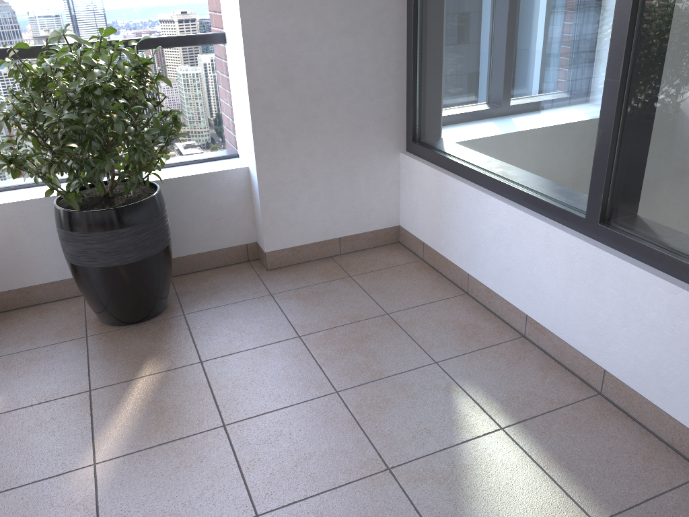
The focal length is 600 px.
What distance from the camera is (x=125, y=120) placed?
2.05 meters

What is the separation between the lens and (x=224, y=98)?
2.93 metres

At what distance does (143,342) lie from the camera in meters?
2.43

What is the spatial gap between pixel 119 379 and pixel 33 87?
1.13 metres

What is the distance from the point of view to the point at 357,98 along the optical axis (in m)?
2.83

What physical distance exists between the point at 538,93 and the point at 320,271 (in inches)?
52.7

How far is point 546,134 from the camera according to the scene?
82.9 inches

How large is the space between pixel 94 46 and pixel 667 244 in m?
2.10

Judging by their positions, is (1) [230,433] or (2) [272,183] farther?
(2) [272,183]

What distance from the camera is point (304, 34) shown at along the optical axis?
8.60ft

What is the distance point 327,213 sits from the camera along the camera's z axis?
3.00 m

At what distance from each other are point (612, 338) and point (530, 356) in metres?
0.37

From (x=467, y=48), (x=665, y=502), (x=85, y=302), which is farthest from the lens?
(x=85, y=302)

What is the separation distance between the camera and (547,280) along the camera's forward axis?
216cm

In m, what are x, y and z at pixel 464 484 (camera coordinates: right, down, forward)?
(0.34, 0.64, 1.69)

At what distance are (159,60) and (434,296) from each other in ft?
5.45

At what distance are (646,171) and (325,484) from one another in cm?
130

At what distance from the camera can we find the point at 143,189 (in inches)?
100

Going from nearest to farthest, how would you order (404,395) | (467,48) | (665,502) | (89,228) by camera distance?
(665,502) → (404,395) → (89,228) → (467,48)

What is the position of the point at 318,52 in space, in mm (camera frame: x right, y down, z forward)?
(-116, -922, 2677)

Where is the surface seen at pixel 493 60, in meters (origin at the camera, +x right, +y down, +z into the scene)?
(0.57, -0.76, 2.30)

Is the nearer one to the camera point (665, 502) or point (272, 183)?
point (665, 502)

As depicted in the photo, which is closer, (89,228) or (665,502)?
(665,502)
